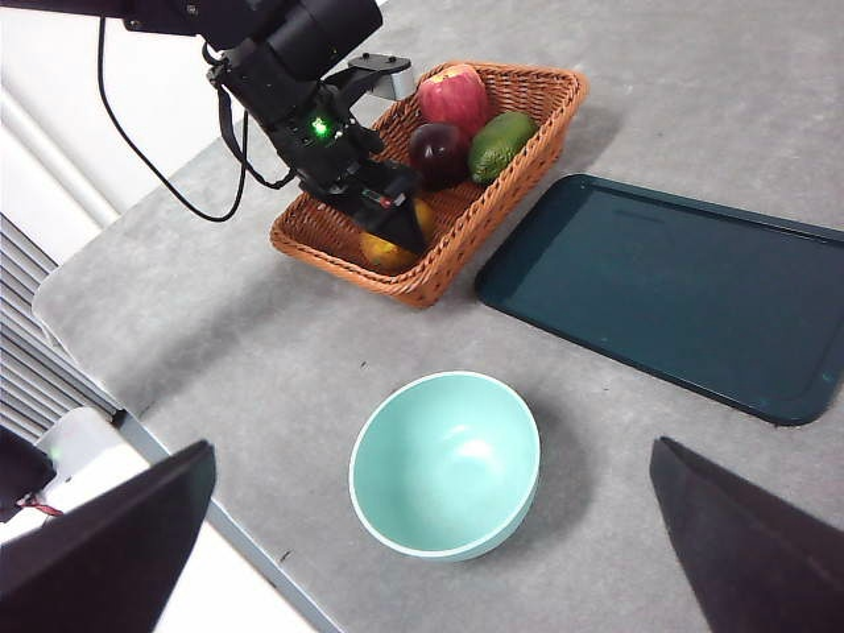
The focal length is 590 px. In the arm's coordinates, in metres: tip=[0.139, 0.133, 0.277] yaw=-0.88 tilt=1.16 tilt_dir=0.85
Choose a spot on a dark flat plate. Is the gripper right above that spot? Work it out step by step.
Dark flat plate: at (661, 289)
Where the gripper would land: below the image
Gap right in the image ≈ 0.093 m
Gap up in the image ≈ 0.262 m
Image right, in the arm's axes = (cos(yaw), sin(yaw)) = (cos(-0.88), sin(-0.88)) = (0.637, -0.771)
Image up, in the arm's axes = (-sin(yaw), cos(yaw)) = (0.771, 0.637)
Move = gap right · image right + gap up · image up = 0.093 · (0.637, -0.771) + 0.262 · (0.771, 0.637) = (0.261, 0.095) m
New position = tip + move = (0.139, 0.133) + (0.261, 0.095) = (0.400, 0.228) m
Length of the move = √(0.261² + 0.095²) = 0.278 m
Lined up (within 0.02 m)? 0.278 ≥ 0.02, so no
